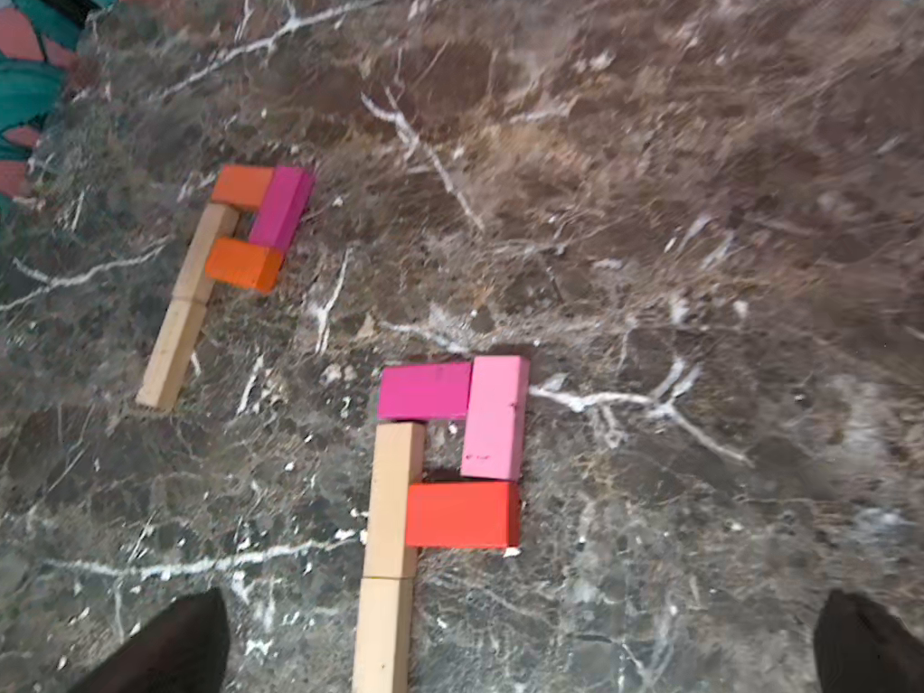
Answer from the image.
How far do I shift left or right to line up with the orange letter?
left: 204 millimeters
Tell me whether the jaws would still fall short of the orange letter once pushed 500 millimeters along their axis. Reply YES or NO.
NO
